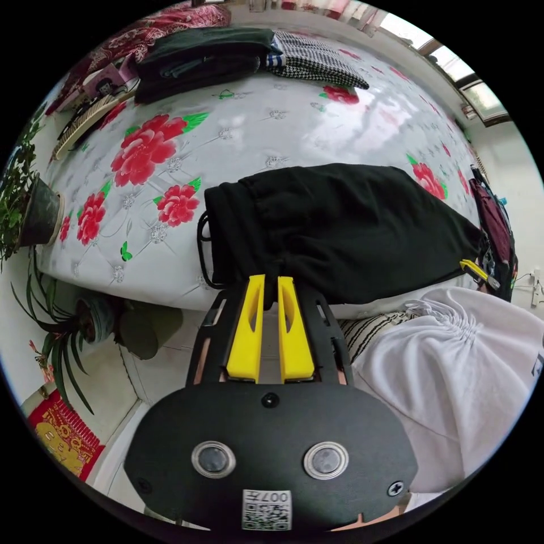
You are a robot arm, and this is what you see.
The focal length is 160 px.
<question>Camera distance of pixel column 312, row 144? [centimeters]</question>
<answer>Approximately 24.0 centimeters.</answer>
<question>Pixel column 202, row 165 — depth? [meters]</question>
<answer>Close to 0.222 meters.</answer>
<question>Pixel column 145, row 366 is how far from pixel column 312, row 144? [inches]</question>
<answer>Close to 70.3 inches.</answer>
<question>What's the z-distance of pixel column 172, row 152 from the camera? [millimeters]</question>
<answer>That's 211 millimeters.</answer>
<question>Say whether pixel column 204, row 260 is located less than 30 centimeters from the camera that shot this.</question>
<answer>Yes.</answer>
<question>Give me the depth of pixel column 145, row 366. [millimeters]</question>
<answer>Around 1002 millimeters.</answer>
